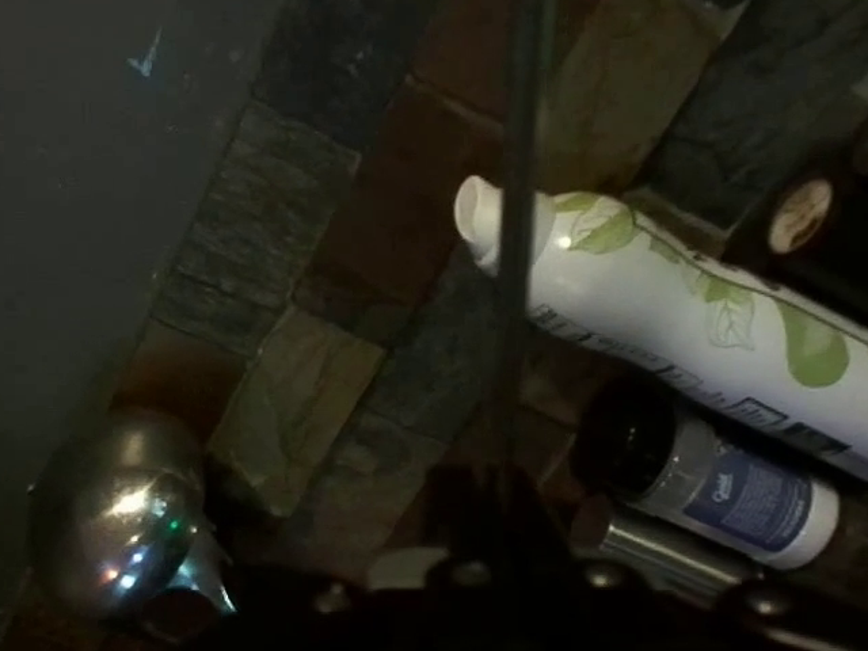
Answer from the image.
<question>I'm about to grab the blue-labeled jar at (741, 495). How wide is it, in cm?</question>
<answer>Approx. 4.1 cm.</answer>
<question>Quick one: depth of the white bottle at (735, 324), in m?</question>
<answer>Approx. 0.355 m.</answer>
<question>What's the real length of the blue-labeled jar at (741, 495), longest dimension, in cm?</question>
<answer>Approx. 11.0 cm.</answer>
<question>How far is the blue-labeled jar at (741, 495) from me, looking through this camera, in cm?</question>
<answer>Approx. 40.0 cm.</answer>
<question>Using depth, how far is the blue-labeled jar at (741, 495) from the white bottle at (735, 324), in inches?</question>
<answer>Approx. 3.2 in.</answer>
